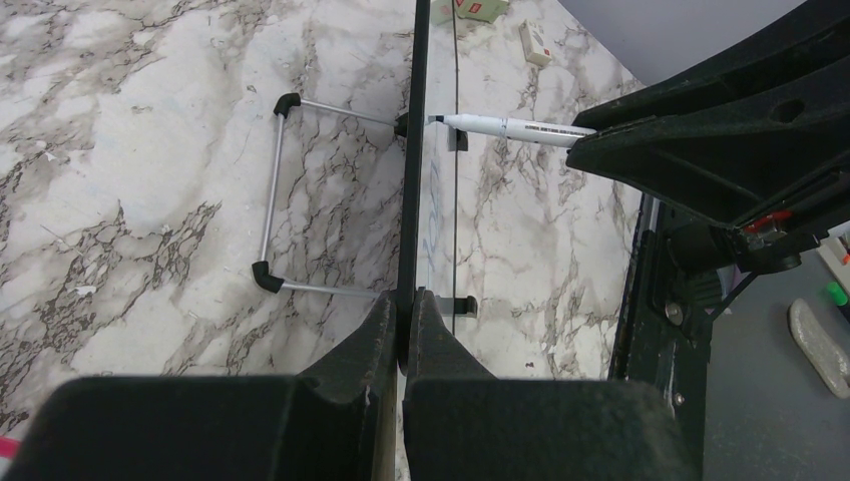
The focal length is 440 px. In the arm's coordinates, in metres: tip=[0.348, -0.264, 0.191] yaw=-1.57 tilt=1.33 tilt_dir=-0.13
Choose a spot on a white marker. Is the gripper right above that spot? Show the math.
White marker: pixel (526, 130)
Spot straight below the gripper: (298, 370)
Offset right in the picture ≈ 0.054 m
Offset up in the picture ≈ 0.085 m
Picture right, in the arm's axes = (cos(yaw), sin(yaw)) = (cos(-1.57), sin(-1.57)) = (0.001, -1.000)
Picture up, in the arm's axes = (-sin(yaw), cos(yaw)) = (1.000, 0.001)
Move = offset right · picture right + offset up · picture up = 0.054 · (0.001, -1.000) + 0.085 · (1.000, 0.001) = (0.085, -0.054) m
New position = tip + move = (0.348, -0.264) + (0.085, -0.054) = (0.433, -0.318) m
Distance to move = √(0.085² + (-0.054)²) = 0.101 m
Lined up (within 0.02 m)? 0.101 ≥ 0.02, so no
